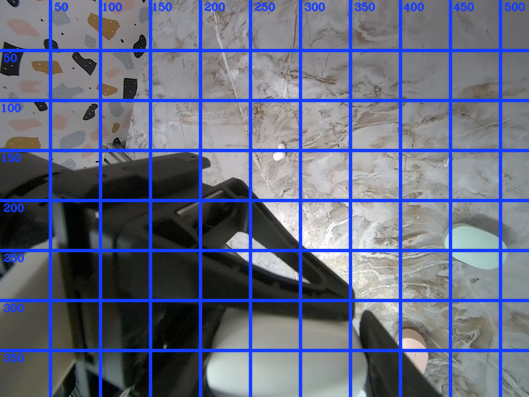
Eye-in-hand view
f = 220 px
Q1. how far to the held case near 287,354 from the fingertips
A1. 2.2 centimetres.

